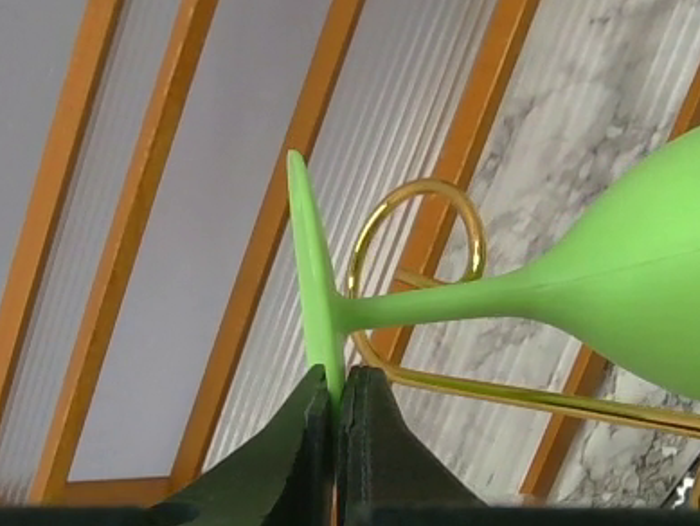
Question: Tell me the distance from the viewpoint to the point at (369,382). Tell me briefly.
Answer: Roughly 12.9 cm.

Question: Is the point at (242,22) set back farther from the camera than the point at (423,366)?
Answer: No

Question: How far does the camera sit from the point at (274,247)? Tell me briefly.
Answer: Estimated at 44.3 cm.

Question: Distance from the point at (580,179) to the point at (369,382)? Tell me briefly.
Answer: Best guess: 38.3 cm.

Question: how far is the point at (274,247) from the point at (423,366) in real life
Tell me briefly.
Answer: Approximately 16.6 cm.

